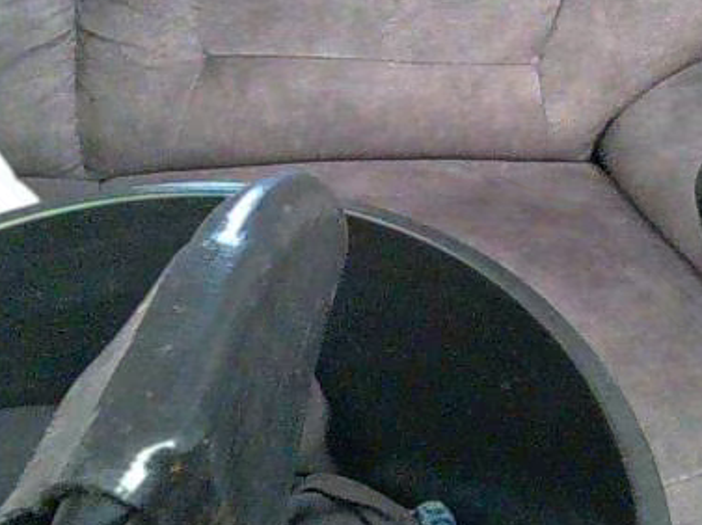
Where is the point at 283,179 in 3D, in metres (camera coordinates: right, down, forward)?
(-0.008, -0.010, 0.093)

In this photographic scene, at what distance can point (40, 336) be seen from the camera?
1.123 ft

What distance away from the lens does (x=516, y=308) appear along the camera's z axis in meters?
0.292

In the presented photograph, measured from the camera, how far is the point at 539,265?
816mm

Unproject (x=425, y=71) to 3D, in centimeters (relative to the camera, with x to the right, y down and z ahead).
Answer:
(9.5, -24.2, 94.8)

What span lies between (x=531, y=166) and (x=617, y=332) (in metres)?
0.321

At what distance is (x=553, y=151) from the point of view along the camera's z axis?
101.9 cm

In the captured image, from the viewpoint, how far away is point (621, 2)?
37.91 inches

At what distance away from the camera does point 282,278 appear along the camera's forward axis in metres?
0.076

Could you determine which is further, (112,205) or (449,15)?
(449,15)

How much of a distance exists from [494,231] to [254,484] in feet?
2.655

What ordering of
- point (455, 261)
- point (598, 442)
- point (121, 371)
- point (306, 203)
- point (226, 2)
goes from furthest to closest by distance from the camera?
point (226, 2)
point (455, 261)
point (598, 442)
point (306, 203)
point (121, 371)

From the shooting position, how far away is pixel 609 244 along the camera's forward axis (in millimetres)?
865

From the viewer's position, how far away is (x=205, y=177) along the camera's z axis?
36.33 inches

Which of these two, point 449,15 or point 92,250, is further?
point 449,15

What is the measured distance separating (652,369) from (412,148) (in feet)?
1.390

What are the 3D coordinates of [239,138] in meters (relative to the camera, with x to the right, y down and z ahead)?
(-0.137, -0.154, 0.946)

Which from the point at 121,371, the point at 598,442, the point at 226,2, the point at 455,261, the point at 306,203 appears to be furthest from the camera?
the point at 226,2

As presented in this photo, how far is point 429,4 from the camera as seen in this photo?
0.934 m

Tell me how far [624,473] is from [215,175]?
2.502 feet

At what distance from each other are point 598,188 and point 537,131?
113 millimetres

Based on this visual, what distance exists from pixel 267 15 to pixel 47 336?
66.4 cm

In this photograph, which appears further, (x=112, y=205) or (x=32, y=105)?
(x=32, y=105)
